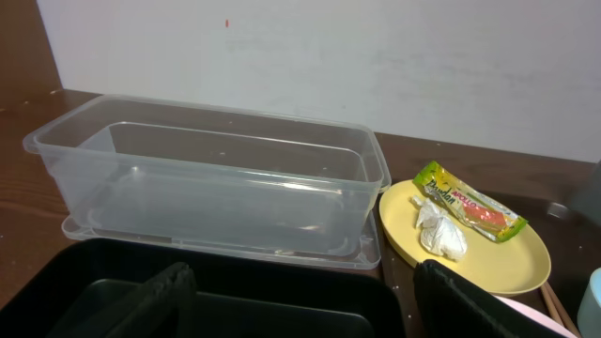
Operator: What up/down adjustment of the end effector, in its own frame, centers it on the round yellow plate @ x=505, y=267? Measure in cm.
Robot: It's 16.6 cm down in the gripper's frame.
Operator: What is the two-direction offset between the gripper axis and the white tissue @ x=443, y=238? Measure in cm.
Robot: It's 14.9 cm right and 13.4 cm down in the gripper's frame.
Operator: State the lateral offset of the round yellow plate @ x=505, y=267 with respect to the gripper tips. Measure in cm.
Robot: Just about 22.0 cm right.
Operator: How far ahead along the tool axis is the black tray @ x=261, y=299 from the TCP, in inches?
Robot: It's 4.6 in.
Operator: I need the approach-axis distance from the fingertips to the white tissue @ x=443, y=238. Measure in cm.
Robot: 18.6 cm in the pointing direction.
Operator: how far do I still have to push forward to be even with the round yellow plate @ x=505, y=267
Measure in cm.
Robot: 17.7 cm forward.
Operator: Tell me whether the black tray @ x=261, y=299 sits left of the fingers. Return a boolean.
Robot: true
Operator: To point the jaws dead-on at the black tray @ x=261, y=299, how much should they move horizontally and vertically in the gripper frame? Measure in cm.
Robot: Aligning the claw with the black tray @ x=261, y=299 in the gripper's frame takes 3.5 cm left and 14.5 cm down.
